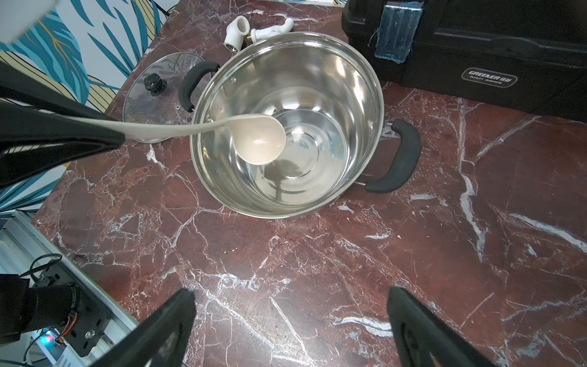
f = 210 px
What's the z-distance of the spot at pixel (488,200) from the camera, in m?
0.291 metres
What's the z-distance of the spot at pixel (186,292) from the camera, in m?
0.092 metres
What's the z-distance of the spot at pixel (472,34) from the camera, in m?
0.249 metres
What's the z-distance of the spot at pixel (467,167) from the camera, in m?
0.309 metres
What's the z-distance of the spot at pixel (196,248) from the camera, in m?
0.370 metres
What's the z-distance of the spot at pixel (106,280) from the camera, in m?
0.391 metres
